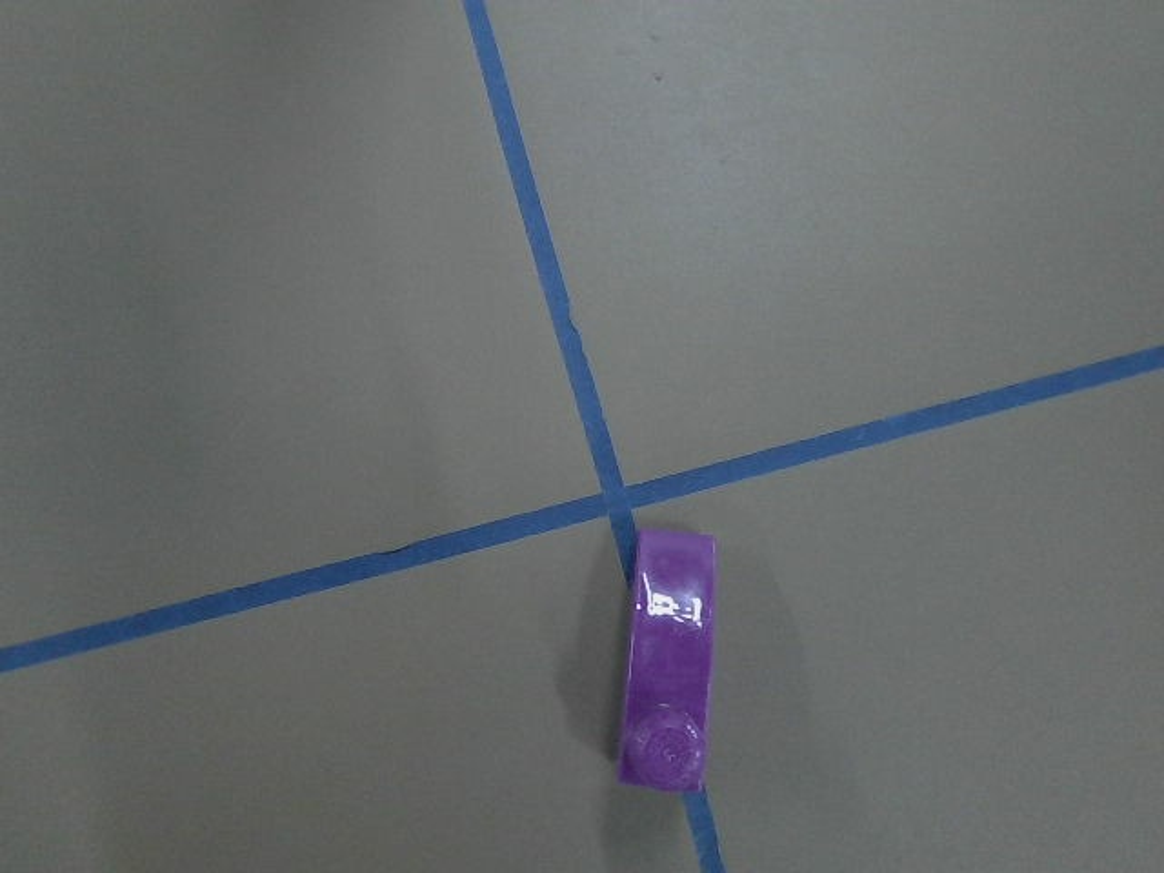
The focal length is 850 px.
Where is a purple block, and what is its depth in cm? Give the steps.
Pixel: (673, 622)
Opposite edges: (660, 788), (680, 532)
Span in the image = √((680 - 660)² + (788 - 532)²) = 257 px
True span ≈ 9.5 cm
Distance from the camera = focal length × true span / span in the image = 850 × 9.5 / 257 = 31.4 cm
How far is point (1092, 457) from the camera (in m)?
0.362
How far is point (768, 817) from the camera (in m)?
0.338
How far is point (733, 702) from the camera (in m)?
0.345
